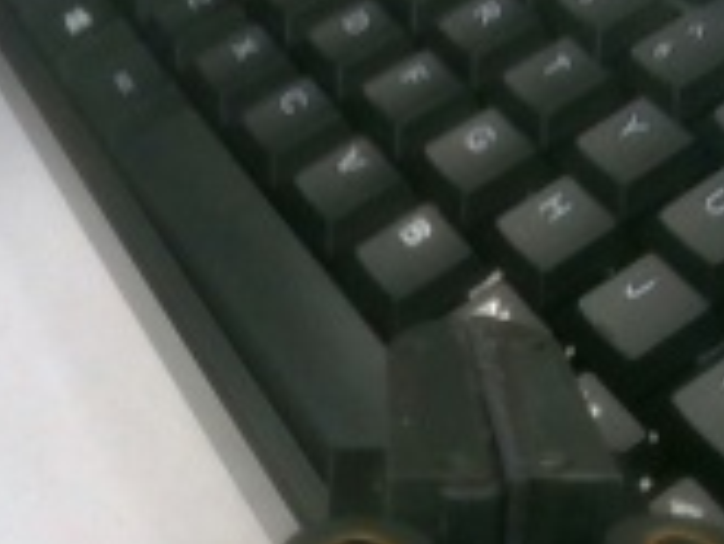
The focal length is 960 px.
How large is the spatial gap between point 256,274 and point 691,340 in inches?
2.54

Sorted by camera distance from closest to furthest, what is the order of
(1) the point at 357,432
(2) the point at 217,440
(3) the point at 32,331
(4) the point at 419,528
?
(4) the point at 419,528, (1) the point at 357,432, (2) the point at 217,440, (3) the point at 32,331

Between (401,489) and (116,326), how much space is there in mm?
105

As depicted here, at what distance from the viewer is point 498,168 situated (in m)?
0.148

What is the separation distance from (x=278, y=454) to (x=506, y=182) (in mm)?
54

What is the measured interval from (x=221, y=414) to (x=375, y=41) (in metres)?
0.070

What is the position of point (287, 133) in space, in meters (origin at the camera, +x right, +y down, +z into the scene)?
(-0.012, -0.023, 0.162)

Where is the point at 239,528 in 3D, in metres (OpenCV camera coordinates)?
(-0.019, 0.039, 0.143)

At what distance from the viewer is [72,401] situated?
16.1 centimetres

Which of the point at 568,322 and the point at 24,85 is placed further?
the point at 24,85

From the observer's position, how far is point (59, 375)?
0.542 feet

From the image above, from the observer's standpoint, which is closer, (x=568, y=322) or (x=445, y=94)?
(x=568, y=322)

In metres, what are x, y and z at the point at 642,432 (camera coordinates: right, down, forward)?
(0.035, 0.020, 0.119)

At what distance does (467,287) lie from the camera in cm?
13.9

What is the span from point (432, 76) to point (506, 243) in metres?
0.037

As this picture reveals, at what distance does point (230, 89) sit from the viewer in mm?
171

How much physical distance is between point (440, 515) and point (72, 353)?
0.359ft

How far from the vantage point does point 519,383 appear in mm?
89

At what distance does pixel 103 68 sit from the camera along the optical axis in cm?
18.3

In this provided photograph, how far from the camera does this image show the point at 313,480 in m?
0.121

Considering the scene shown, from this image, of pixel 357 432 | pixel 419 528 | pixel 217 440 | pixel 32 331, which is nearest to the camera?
pixel 419 528

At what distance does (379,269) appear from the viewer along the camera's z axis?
0.464 ft

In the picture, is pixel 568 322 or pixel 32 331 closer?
pixel 568 322
